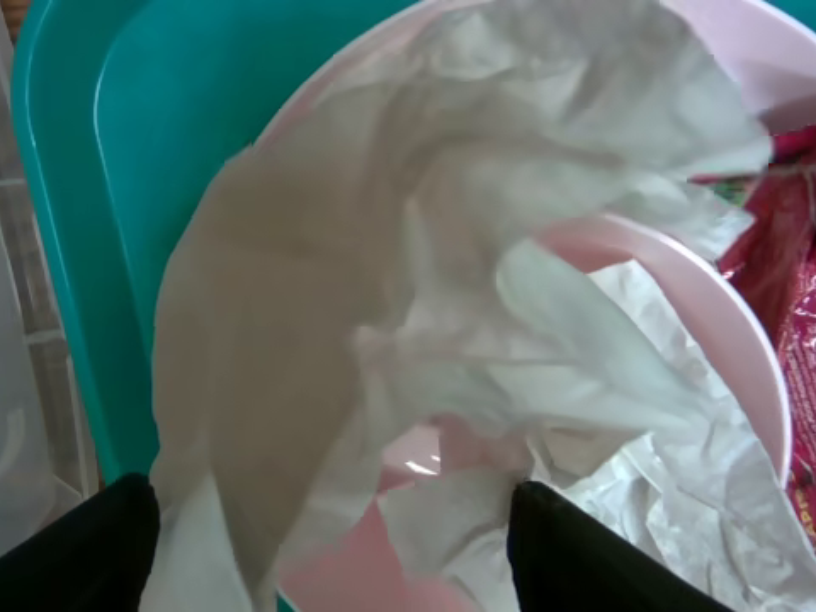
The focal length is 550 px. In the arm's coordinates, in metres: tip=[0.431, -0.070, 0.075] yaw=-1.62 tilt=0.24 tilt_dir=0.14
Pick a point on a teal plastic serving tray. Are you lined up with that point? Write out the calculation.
Teal plastic serving tray: at (153, 79)
Spot straight below the gripper: (343, 362)
Gap right in the picture ~ -0.054 m
Gap up in the picture ~ 0.081 m
Picture right, in the arm's axes = (cos(yaw), sin(yaw)) = (cos(-1.62), sin(-1.62)) = (-0.049, -0.999)
Picture up, in the arm's axes = (-sin(yaw), cos(yaw)) = (0.999, -0.049)
Move = gap right * picture right + gap up * picture up = -0.054 * (-0.049, -0.999) + 0.081 * (0.999, -0.049) = (0.084, 0.050) m
New position = tip + move = (0.431, -0.070) + (0.084, 0.050) = (0.515, -0.020) m
Length of the move = sqrt(0.084**2 + 0.050**2) = 0.098 m
Lined up (within 0.02 m)? 0.098 >= 0.02, so no
